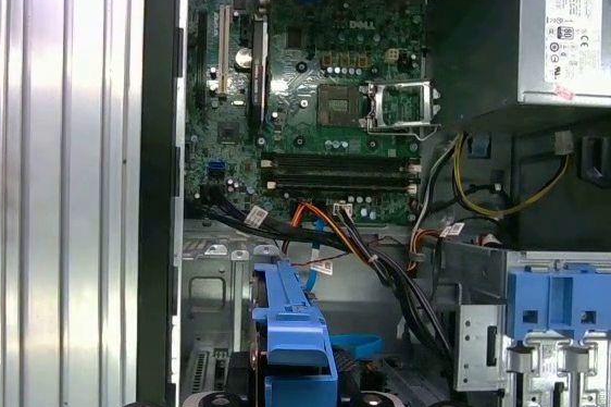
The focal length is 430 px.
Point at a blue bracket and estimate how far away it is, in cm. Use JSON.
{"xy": [302, 394], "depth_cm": 12.5}
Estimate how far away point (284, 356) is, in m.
0.127
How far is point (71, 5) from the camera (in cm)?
43.6
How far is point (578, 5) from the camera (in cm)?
30.5
